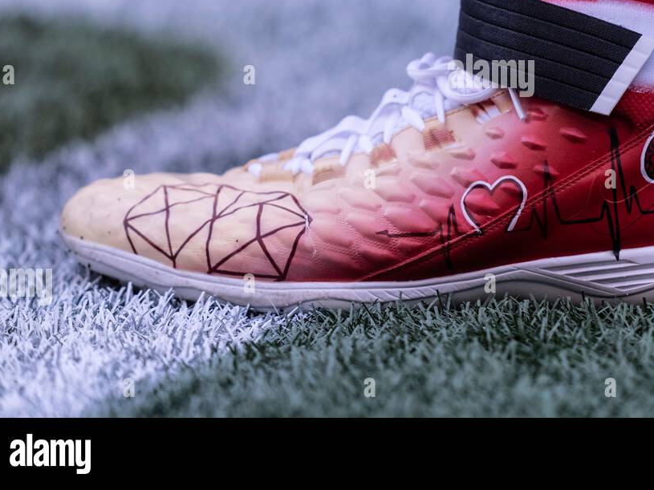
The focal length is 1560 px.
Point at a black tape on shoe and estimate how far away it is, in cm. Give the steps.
Location: (550, 46)
Edges: (459, 12), (634, 75)
Apparent span = √((634 − 459)² + (75 − 12)²) = 186 px
True span ≈ 7.8 cm
Depth = focal length × true span ÷ apparent span = 1560 × 7.8 ÷ 186 = 65.4 cm
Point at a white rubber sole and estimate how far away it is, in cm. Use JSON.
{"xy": [542, 277], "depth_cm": 67.3}
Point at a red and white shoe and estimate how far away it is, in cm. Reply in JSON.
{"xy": [500, 180], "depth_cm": 66.6}
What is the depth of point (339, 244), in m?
0.673
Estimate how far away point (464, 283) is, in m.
0.676
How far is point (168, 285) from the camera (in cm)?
69.2
